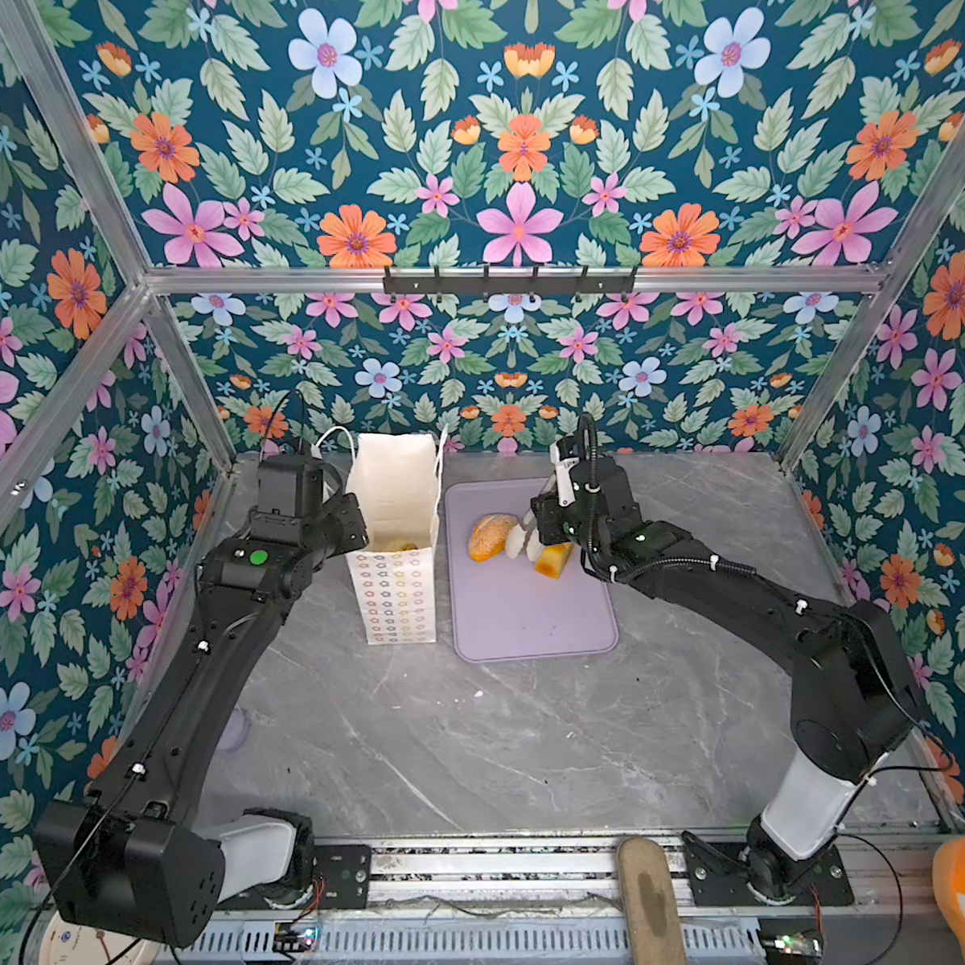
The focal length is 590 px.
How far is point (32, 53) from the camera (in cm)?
71.0
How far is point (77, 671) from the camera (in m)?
0.850
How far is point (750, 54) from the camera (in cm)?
72.0
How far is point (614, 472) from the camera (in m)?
0.679
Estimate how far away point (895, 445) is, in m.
0.967
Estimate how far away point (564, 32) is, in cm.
70.6
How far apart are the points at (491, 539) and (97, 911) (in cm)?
72.3
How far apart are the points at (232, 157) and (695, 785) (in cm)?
109.2
